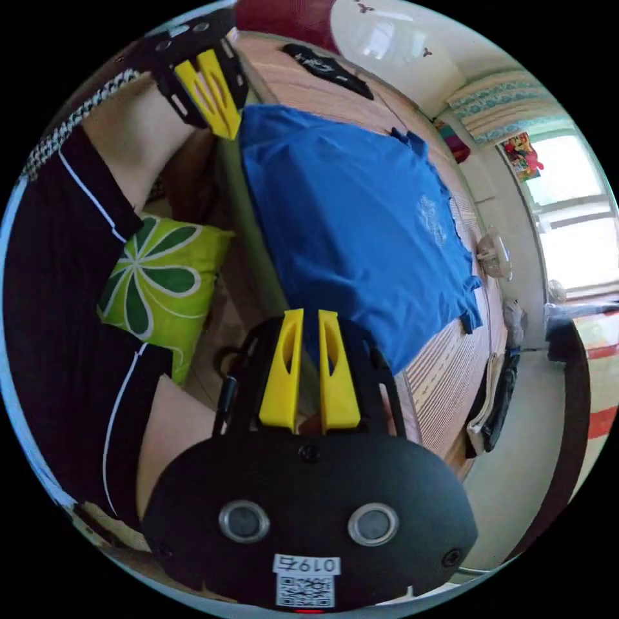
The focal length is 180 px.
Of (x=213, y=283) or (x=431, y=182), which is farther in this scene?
(x=431, y=182)

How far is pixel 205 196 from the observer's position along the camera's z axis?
645 millimetres

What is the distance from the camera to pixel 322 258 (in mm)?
310

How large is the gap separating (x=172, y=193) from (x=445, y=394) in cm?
115.7

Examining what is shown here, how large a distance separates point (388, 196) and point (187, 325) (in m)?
0.567

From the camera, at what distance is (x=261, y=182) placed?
0.296 m

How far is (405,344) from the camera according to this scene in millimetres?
361

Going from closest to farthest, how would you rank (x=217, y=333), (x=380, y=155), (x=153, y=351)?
(x=153, y=351)
(x=380, y=155)
(x=217, y=333)

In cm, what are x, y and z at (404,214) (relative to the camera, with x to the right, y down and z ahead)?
(24.2, -26.0, 40.5)

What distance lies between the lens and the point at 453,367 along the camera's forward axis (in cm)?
48.8

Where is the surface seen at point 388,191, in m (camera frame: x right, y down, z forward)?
(0.194, -0.313, 0.384)

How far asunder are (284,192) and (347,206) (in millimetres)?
126

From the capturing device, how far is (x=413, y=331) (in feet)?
1.248

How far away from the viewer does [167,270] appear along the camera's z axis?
29.6 cm

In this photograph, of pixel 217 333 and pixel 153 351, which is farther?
pixel 217 333

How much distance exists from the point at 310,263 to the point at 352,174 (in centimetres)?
24.5

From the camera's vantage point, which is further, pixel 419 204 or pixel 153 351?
pixel 419 204

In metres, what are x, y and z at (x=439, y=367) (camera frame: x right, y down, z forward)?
(0.369, 0.161, 0.442)

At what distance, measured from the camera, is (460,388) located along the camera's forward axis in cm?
51.7

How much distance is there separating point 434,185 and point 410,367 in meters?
0.741

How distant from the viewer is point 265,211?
30.9 centimetres

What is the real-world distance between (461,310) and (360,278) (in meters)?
0.483

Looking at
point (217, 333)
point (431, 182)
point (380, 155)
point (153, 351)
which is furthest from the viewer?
point (217, 333)
